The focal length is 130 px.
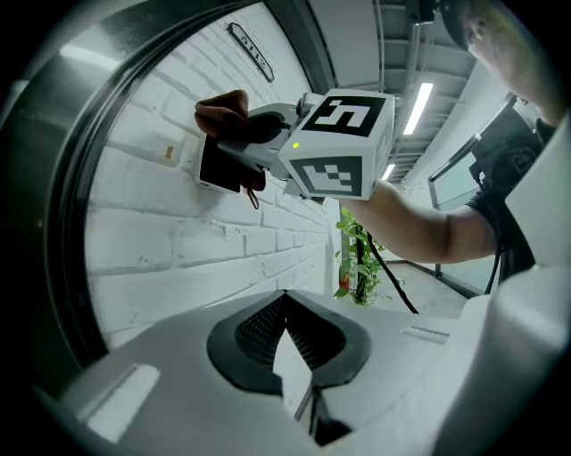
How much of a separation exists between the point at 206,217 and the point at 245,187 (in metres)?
0.075

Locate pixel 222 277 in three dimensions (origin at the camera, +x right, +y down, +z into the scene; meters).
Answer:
(-0.103, 0.084, 0.201)

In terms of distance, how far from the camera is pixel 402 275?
118.12 inches

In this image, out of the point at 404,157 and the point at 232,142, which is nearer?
the point at 232,142

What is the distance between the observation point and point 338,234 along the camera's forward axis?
206.6 cm

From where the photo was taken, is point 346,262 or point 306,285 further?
point 346,262

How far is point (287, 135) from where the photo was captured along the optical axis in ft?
0.420

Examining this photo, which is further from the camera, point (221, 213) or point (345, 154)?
point (221, 213)

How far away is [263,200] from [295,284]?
0.342 metres

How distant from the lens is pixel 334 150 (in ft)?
0.238

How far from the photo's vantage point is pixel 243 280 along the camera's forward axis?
0.243 metres

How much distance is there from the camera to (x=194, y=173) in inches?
6.37

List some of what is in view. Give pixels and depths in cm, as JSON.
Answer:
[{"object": "cloth", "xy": [226, 111], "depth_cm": 9.4}]

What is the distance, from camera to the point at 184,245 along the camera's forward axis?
15.0 centimetres

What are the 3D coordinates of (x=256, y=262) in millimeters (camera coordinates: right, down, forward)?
(-64, 78, 285)

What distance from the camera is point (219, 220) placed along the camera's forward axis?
203 mm

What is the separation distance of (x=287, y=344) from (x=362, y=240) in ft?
3.953

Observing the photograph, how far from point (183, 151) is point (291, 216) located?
37.1 centimetres
